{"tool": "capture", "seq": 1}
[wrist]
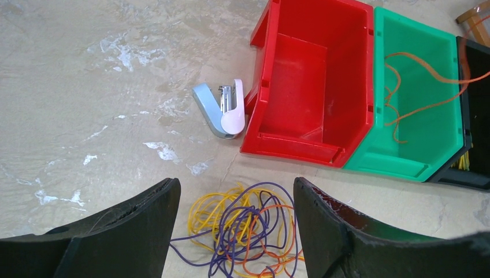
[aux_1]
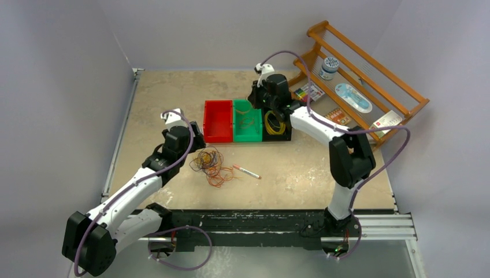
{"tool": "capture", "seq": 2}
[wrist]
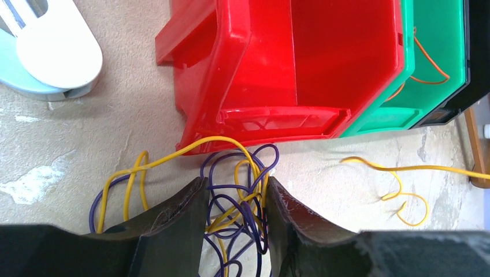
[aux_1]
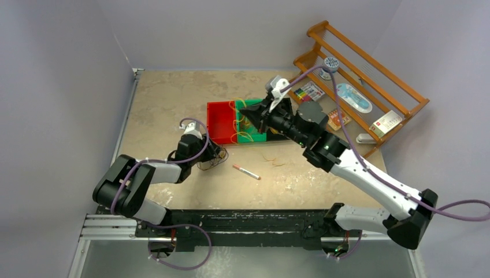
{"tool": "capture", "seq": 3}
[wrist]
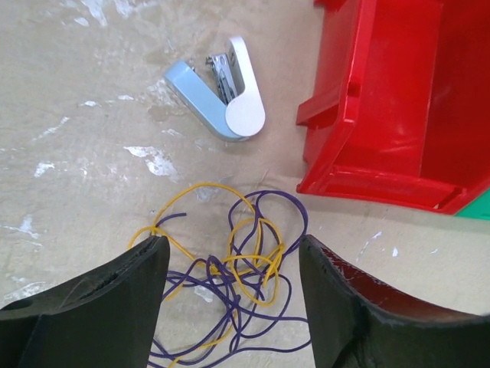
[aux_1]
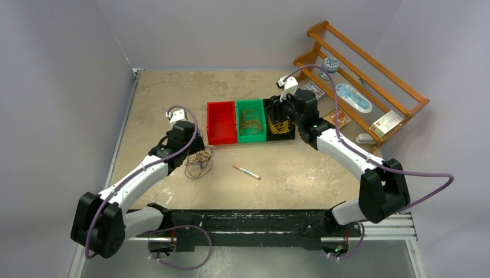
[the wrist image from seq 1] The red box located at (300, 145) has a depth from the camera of 0.260 metres.
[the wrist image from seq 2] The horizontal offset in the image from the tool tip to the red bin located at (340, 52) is 0.070 metres to the right.
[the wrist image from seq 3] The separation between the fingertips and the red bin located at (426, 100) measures 0.212 metres.
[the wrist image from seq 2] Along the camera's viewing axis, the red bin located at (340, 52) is 0.166 metres out.
